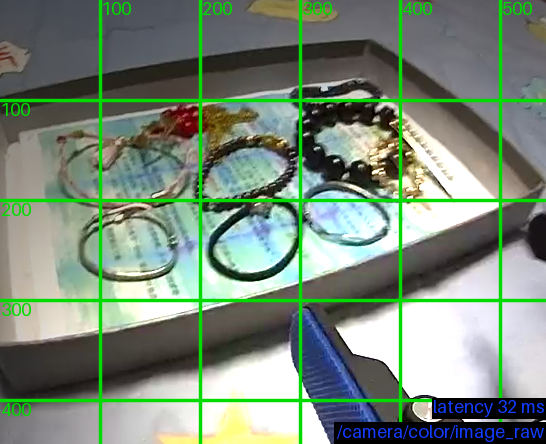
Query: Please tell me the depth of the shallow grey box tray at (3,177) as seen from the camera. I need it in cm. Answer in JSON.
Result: {"estimate_cm": 23.8}
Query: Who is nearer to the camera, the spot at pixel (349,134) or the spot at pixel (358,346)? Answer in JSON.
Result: {"estimate": "spot at pixel (358,346)"}
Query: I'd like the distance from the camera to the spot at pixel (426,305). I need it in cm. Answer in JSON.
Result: {"estimate_cm": 22.0}
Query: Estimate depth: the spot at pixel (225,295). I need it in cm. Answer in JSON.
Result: {"estimate_cm": 21.0}
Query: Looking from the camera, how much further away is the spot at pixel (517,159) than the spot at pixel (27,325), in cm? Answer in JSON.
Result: {"estimate_cm": 8.8}
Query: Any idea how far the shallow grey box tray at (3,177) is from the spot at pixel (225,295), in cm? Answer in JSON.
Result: {"estimate_cm": 14.7}
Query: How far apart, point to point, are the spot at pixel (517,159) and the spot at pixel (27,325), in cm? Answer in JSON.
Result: {"estimate_cm": 28.4}
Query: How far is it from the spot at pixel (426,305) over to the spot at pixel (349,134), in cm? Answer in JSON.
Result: {"estimate_cm": 13.5}
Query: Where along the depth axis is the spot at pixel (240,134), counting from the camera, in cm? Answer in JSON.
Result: {"estimate_cm": 30.0}
